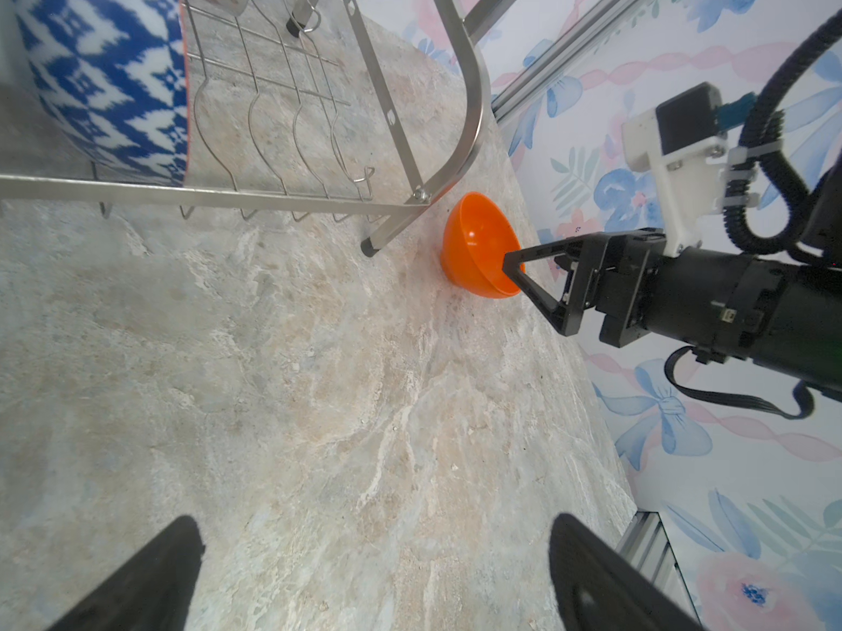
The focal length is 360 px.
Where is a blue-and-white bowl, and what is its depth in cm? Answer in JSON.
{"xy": [101, 42], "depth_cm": 10.9}
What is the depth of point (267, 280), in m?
0.263
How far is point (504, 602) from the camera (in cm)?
31.3
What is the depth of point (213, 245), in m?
0.244
